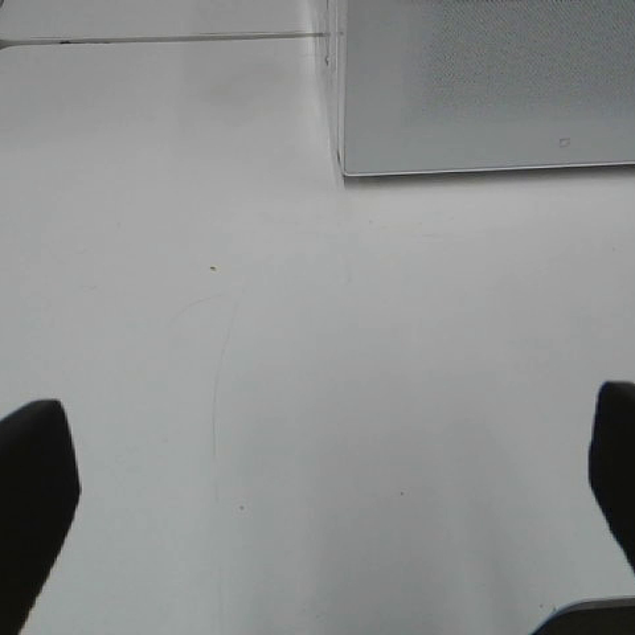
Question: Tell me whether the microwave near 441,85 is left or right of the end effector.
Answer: Measured against the claw, the microwave near 441,85 lies right.

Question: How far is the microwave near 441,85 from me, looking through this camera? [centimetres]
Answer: The microwave near 441,85 appears at a camera distance of 47.4 cm.

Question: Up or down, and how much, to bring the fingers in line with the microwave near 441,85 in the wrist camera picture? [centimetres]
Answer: In tool coordinates, the vertical delta from the gripper's pointing axis to the microwave near 441,85 is 4.2 cm up.

